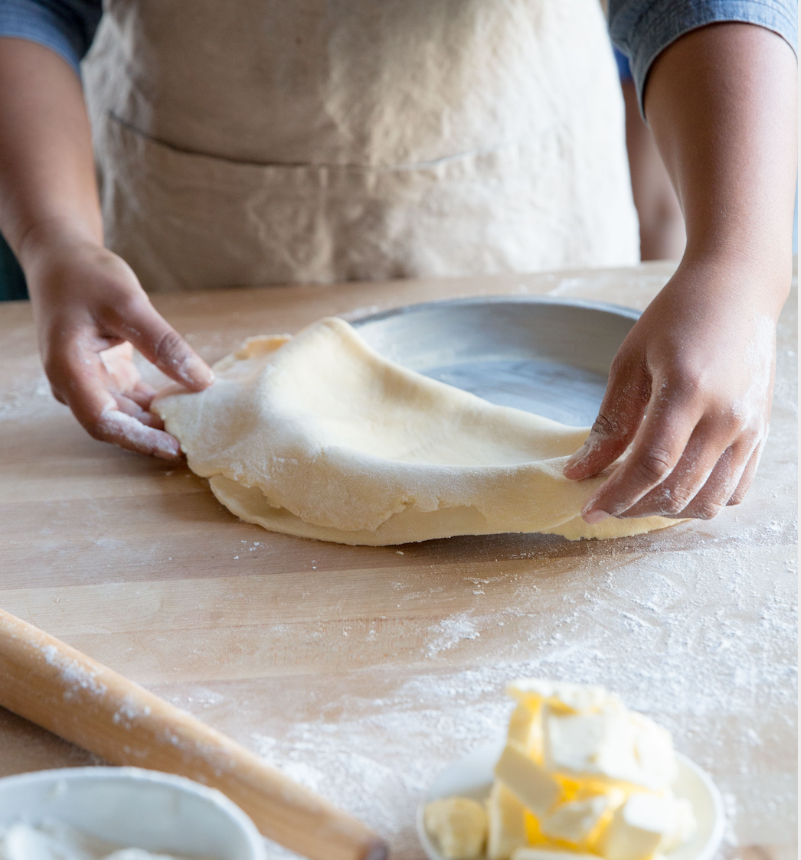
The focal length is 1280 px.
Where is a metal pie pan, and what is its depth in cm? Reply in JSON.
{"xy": [508, 348], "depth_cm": 80.8}
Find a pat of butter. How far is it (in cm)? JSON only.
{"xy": [608, 748], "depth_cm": 45.3}
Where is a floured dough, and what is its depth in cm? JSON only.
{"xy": [376, 451], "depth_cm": 68.6}
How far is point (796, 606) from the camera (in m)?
0.577
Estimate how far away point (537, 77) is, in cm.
92.4
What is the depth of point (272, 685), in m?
0.554
